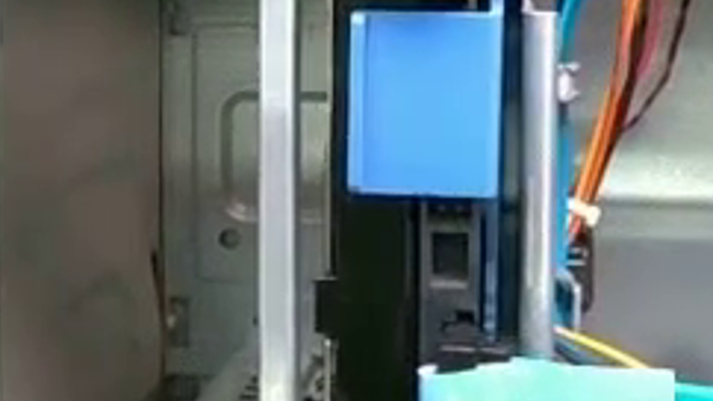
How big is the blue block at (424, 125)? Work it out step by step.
Actual size ≈ 2.6 cm
Edges: (424, 13), (424, 199)
Size in the image = 199 - 13 = 186 px
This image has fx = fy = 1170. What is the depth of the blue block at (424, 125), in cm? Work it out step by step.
Depth = focal length × actual size / size in the image = 1170 × 2.6 / 186 = 16.4 cm
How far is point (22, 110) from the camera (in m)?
0.227
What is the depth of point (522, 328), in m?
0.176
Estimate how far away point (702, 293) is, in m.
0.320
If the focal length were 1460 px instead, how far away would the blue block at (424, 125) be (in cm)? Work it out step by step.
Depth = focal length × actual size / size in the image = 1460 × 2.6 / 186 = 20.4 cm
